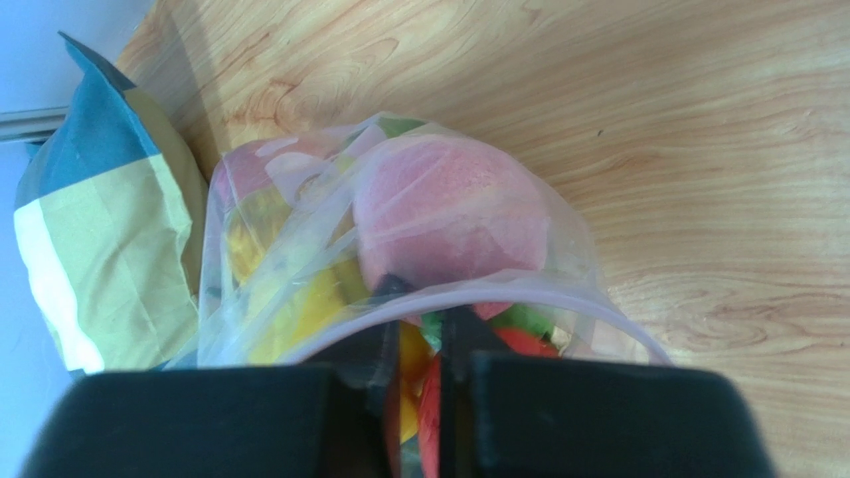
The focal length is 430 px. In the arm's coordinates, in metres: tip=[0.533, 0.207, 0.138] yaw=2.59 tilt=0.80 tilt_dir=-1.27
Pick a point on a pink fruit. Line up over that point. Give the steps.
Pink fruit: pixel (449, 219)
Going straight down, the gripper lands at: (550, 202)
Gap right in the image ≈ 0.011 m (measured parallel to the ground, though from here the point appears left of the landing spot)
Gap up in the image ≈ 0.027 m (measured parallel to the ground, though from here the point appears below the landing spot)
Image right, in the arm's axes = (cos(yaw), sin(yaw)) = (cos(2.59), sin(2.59)) = (-0.852, 0.524)
Image up, in the arm's axes = (-sin(yaw), cos(yaw)) = (-0.524, -0.852)
Move = gap right × image right + gap up × image up = 0.011 × (-0.852, 0.524) + 0.027 × (-0.524, -0.852) = (-0.024, -0.017) m
New position = tip + move = (0.533, 0.207) + (-0.024, -0.017) = (0.509, 0.190) m
Distance to move = √((-0.024)² + (-0.017)²) = 0.029 m
Lined up before moving (within 0.02 m)? 0.029 ≥ 0.02, so no
